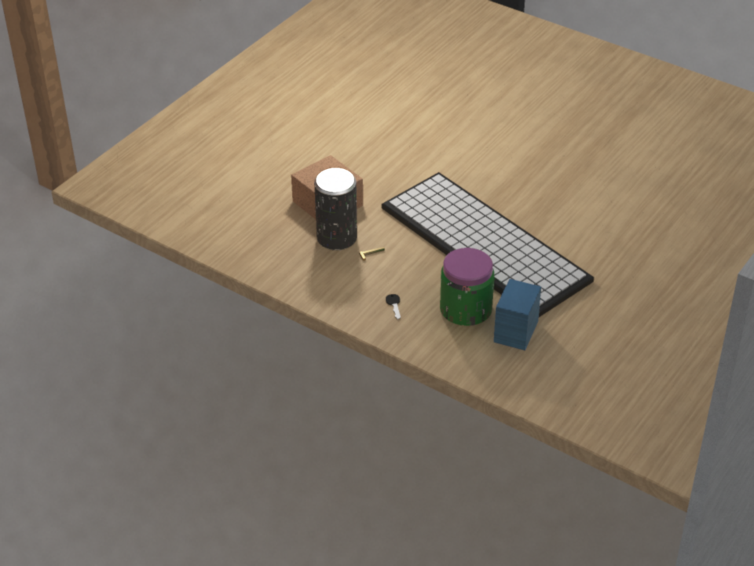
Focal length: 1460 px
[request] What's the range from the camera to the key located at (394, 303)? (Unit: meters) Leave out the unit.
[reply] 2.25
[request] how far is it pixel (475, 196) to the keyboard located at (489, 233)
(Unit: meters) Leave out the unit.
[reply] 0.10
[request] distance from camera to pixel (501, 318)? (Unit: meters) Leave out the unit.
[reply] 2.15
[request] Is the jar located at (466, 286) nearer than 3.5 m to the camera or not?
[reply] yes
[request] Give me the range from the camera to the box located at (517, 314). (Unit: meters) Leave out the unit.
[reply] 2.14
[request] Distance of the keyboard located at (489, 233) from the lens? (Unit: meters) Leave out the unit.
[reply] 2.36
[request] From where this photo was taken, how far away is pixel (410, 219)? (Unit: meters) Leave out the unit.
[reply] 2.39
